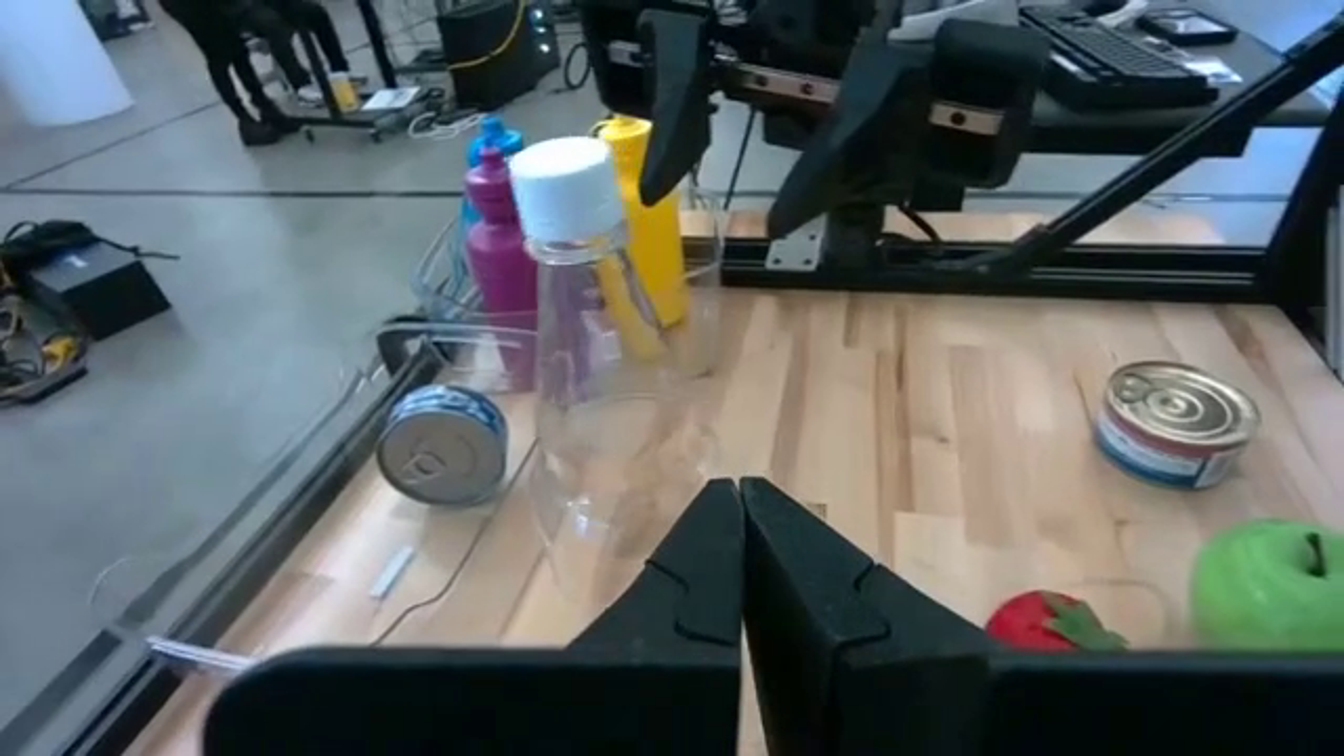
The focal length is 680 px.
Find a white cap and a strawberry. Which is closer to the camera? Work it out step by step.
White cap: at (561, 171), depth ≈ 19.7 cm
Strawberry: at (1042, 620), depth ≈ 31.1 cm
Compare the depths: 19.7 < 31.1
Closer: white cap
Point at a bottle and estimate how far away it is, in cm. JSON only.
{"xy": [626, 139], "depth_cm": 54.4}
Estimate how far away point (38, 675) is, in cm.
141.8
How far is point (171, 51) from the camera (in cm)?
558.5
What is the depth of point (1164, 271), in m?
0.610
